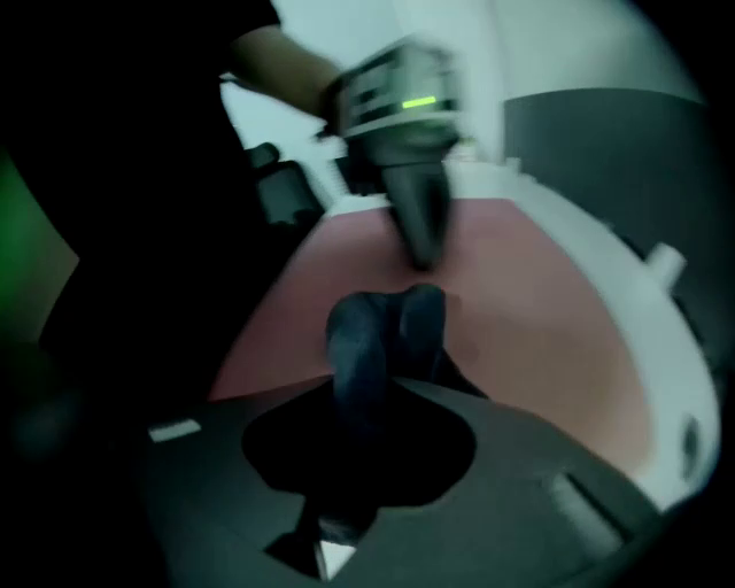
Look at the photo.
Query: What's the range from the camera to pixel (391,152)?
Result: It's 4.6 in away.
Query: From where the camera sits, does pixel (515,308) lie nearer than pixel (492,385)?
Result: Nope.
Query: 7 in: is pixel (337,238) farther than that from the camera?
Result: Yep.
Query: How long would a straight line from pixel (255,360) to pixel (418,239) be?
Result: My estimate is 8.0 in.
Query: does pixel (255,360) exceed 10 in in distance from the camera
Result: Nope.
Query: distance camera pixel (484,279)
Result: Pixel (484,279) sits about 5.9 in away.
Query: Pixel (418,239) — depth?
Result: That's 6.5 in.
